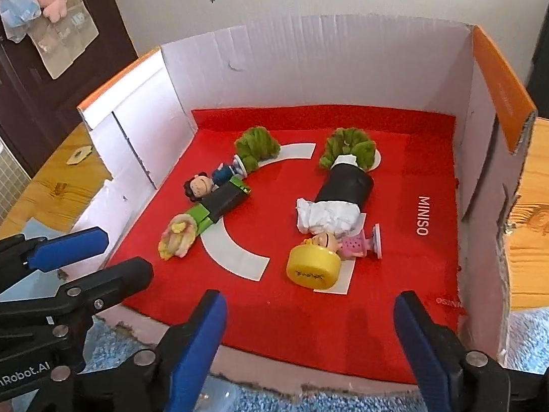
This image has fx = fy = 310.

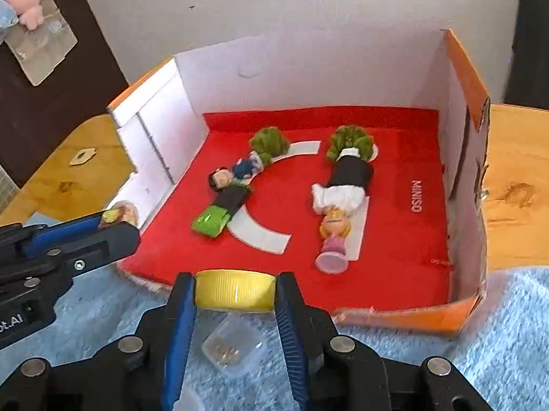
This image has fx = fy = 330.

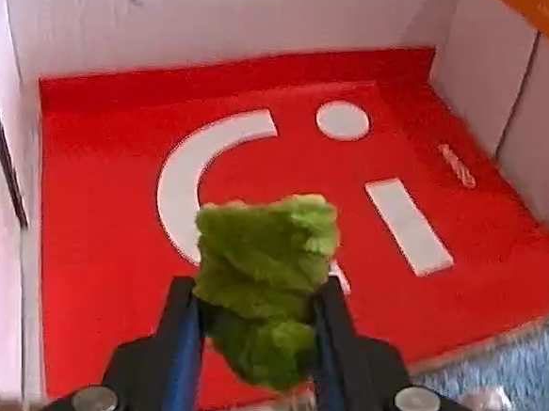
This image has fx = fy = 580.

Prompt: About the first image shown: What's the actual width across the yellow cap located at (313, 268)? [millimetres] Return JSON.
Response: {"value_mm": 30}

